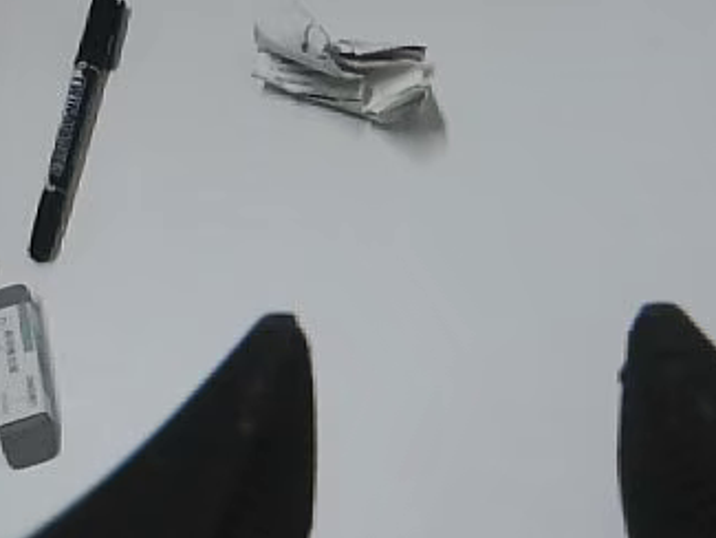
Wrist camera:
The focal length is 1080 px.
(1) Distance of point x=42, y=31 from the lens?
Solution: 458 millimetres
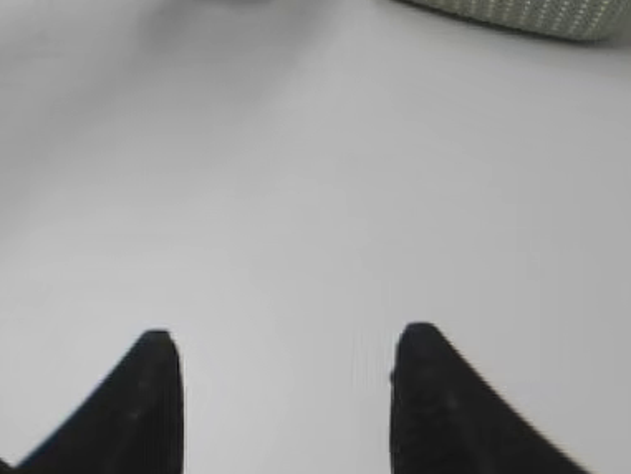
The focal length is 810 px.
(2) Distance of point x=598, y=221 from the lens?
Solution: 410 millimetres
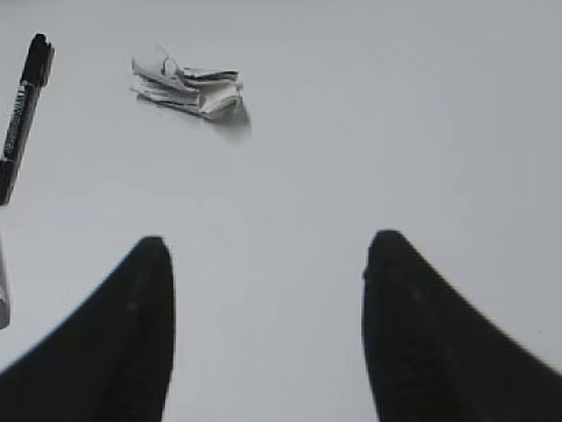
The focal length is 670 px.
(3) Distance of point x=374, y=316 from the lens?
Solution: 114 millimetres
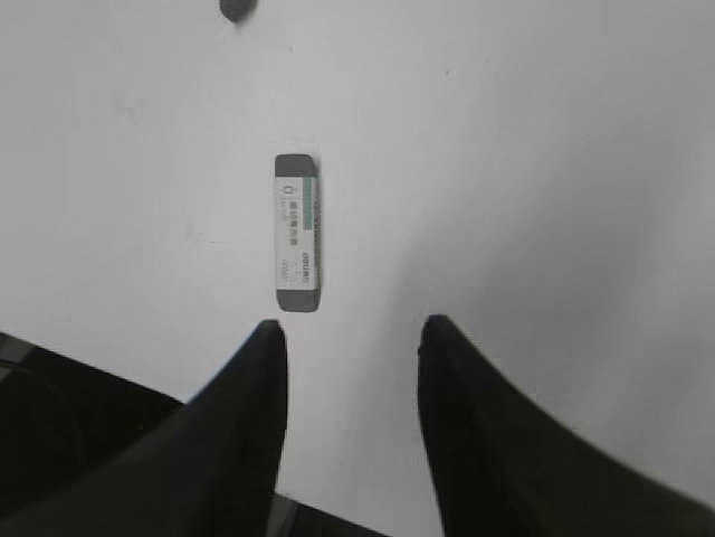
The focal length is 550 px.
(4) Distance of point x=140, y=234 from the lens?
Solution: 219 millimetres
